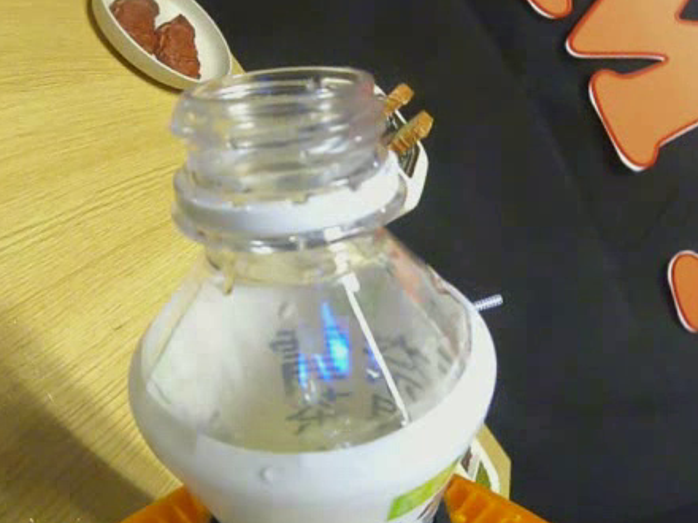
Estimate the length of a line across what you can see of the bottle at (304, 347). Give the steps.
True size ≈ 5.8 cm
Edge pixels: (153, 322), (494, 379)
Apparent size = √((494 - 153)² + (379 - 322)²) = 346 px
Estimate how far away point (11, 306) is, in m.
0.261
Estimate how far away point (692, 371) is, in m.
0.645
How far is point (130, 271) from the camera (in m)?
0.365
